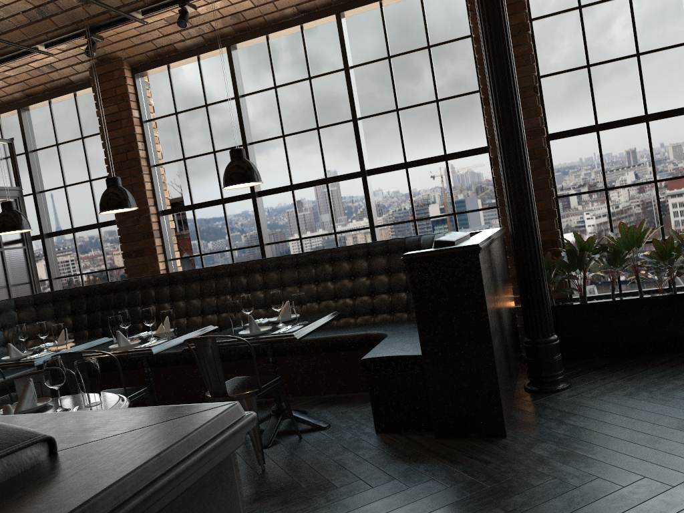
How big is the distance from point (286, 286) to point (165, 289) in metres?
1.38

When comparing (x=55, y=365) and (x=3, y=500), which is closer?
(x=3, y=500)

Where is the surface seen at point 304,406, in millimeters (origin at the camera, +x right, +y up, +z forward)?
(-305, -1211, 4785)

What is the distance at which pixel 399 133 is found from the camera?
572 cm

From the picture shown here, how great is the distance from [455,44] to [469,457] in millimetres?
3789

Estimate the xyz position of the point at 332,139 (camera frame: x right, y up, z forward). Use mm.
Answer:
(-97, 1172, 5955)

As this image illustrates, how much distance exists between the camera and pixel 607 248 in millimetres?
5200

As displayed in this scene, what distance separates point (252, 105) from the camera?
621 cm

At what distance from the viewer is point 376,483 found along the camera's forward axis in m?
3.14

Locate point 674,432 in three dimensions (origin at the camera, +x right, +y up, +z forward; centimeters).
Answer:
(178, -94, 317)

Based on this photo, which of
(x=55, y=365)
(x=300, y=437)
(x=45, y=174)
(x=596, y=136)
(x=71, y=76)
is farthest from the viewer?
(x=45, y=174)

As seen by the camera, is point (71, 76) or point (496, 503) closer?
point (496, 503)

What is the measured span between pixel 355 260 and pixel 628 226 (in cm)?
240

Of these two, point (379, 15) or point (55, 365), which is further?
point (379, 15)

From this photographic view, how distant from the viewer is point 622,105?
16.6 feet

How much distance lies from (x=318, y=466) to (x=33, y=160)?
573 cm

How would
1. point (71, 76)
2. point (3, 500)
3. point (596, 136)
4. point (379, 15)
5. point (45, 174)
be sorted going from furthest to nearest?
point (45, 174) → point (71, 76) → point (379, 15) → point (596, 136) → point (3, 500)

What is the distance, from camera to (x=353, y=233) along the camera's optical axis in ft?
19.6

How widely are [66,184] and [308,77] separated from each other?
3.34 meters

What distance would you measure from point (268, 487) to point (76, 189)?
5.12 m

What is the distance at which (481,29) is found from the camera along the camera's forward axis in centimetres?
416

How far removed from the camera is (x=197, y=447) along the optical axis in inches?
27.4

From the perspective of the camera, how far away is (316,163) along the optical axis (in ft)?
19.8
